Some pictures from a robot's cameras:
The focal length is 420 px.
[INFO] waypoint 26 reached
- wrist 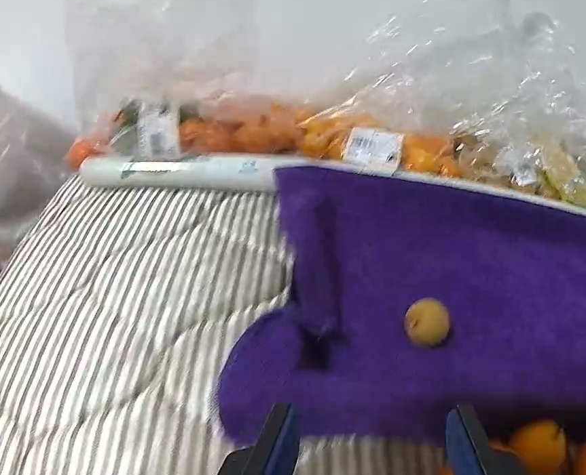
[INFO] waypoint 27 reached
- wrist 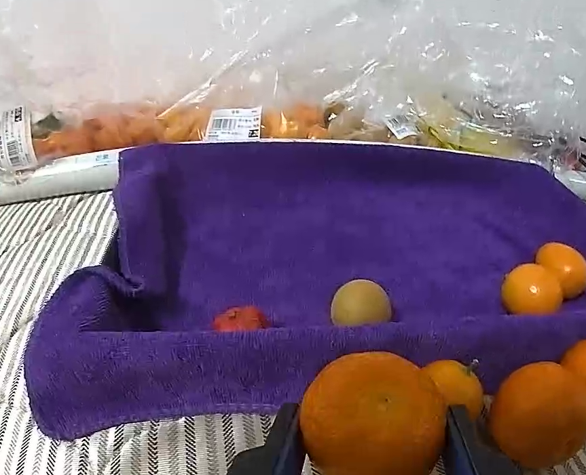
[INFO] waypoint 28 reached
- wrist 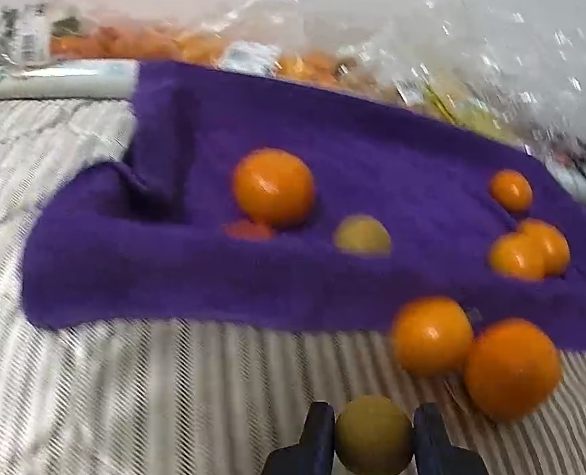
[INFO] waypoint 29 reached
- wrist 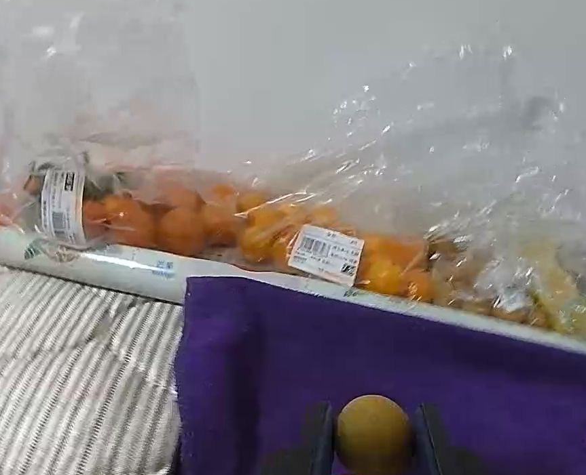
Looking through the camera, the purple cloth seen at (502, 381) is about 25 cm away.
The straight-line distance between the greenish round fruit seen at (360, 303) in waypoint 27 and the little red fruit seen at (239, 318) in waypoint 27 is 5 cm.
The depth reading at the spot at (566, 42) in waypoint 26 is 39 cm.
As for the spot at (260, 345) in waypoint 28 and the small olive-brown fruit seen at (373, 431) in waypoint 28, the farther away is the spot at (260, 345) in waypoint 28.
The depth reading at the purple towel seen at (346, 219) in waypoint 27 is 28 cm.
